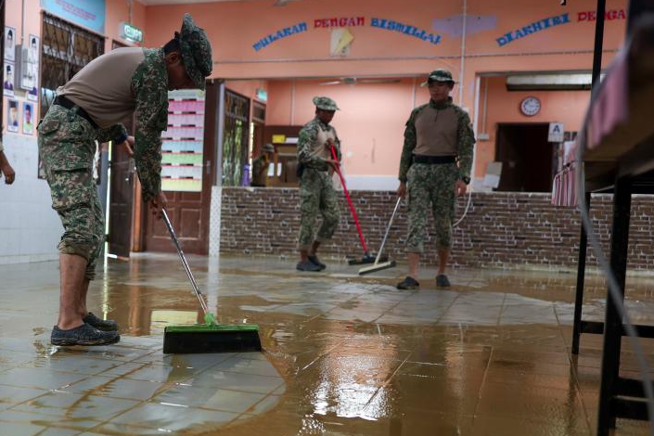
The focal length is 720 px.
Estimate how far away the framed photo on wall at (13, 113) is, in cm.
727.3
